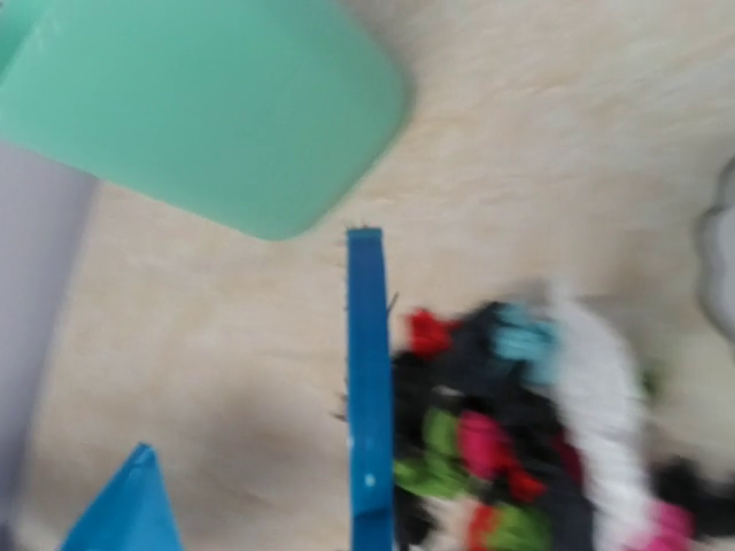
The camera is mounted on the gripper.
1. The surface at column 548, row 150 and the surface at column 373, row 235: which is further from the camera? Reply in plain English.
The surface at column 548, row 150 lies farther out.
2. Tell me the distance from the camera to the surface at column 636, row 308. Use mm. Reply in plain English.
The surface at column 636, row 308 sits about 296 millimeters away.
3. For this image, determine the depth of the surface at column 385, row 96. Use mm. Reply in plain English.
About 412 millimeters.
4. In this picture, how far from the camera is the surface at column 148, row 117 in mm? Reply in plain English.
Depth: 325 millimeters.
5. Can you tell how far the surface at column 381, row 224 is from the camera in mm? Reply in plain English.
The surface at column 381, row 224 sits about 428 millimeters away.
